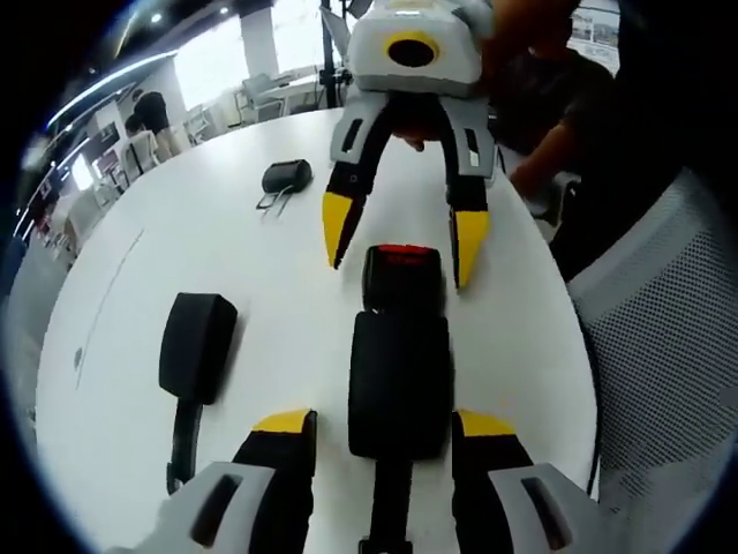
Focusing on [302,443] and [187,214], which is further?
[187,214]

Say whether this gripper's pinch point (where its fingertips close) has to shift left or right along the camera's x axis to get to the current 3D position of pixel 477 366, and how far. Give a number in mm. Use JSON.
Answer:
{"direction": "right", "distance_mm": 57}

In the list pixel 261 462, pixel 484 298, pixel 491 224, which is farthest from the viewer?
pixel 491 224

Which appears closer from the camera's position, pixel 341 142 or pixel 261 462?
pixel 261 462

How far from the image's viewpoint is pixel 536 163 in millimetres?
493

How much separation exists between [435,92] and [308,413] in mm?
197

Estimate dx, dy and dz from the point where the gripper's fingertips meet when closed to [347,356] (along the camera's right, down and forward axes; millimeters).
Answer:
(-24, -21, 29)

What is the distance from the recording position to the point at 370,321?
123mm

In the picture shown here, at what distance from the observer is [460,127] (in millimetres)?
120

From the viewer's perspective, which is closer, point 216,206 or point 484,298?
point 484,298

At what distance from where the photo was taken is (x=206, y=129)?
2428mm

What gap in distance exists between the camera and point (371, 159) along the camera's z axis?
144mm

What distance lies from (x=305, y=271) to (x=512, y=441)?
17.1cm

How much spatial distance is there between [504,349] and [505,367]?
13mm

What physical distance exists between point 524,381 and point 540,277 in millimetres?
93

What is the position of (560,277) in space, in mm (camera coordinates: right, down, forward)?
(161, -16, 174)

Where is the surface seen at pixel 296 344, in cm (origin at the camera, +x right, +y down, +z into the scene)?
(-5.4, 3.2, 14.9)

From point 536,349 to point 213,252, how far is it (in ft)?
0.961

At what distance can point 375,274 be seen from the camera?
14.5 centimetres

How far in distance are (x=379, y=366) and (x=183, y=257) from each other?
0.800 feet

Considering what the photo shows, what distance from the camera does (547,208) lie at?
0.577 meters

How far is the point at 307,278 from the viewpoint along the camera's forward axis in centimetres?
17.7

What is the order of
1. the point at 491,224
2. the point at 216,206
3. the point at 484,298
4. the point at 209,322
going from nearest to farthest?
the point at 209,322, the point at 484,298, the point at 491,224, the point at 216,206

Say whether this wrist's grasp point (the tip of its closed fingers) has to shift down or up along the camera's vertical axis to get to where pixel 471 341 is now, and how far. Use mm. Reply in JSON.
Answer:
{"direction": "up", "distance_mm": 29}

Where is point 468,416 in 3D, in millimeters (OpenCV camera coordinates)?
(39, 53, 94)

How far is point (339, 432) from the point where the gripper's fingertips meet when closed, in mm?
32

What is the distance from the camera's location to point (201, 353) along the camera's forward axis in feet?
0.390
